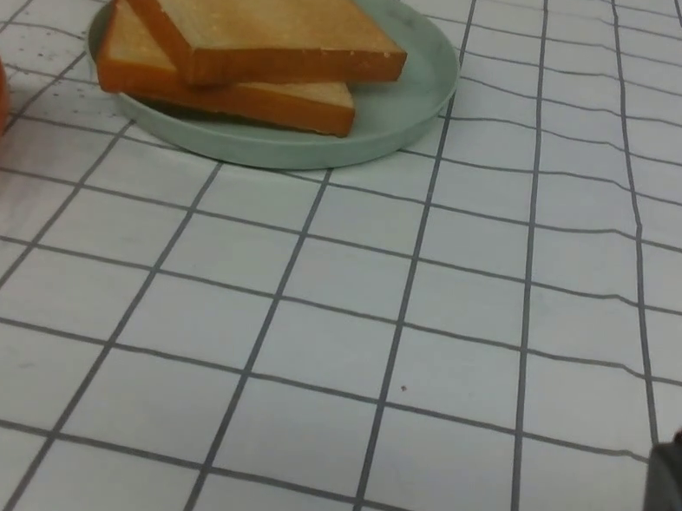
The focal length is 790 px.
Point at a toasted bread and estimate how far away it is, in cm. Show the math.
Pixel: (242, 32)
Opposite edges: (152, 34), (386, 34)
Size in pixels = 386 − 152 = 234 px
Real size ≈ 11.3 cm
Depth = focal length × real size / size in pixels = 790 × 11.3 / 234 = 38.1 cm
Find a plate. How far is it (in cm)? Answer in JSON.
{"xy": [400, 106], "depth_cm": 40.6}
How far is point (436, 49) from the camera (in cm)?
43.4
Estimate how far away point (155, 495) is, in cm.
23.2
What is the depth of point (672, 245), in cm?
35.5
